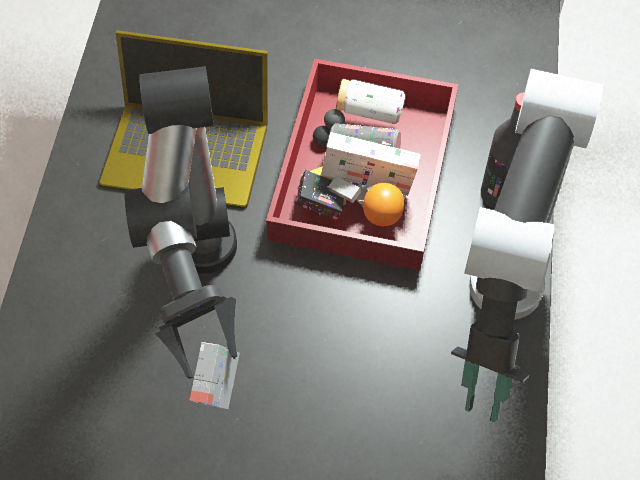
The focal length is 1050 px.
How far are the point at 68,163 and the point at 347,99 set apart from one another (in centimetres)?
57.9

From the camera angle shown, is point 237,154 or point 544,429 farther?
point 237,154

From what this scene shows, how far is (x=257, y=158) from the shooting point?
2.12 metres

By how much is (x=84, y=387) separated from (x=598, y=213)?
1590 millimetres

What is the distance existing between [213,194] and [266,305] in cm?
25.5

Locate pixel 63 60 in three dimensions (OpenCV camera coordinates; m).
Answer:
(-0.772, -0.540, 3.155)

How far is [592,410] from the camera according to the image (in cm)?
259.5

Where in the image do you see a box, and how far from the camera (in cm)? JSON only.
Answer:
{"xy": [214, 376], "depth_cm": 151.0}

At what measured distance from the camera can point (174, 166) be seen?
158.7 centimetres

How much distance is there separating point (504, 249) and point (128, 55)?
3.030 ft

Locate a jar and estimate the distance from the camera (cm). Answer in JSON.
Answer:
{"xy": [370, 101], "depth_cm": 205.9}

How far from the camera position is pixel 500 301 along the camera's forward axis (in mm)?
1611

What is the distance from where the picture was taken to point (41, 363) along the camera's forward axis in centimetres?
190.3

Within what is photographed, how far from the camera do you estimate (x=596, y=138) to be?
9.872 ft

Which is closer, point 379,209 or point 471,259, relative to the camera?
point 471,259

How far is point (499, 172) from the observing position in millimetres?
1966

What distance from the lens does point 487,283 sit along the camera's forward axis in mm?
1597

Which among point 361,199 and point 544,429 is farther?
point 361,199

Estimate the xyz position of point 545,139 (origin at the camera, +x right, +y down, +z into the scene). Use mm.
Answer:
(347, -155, 1614)
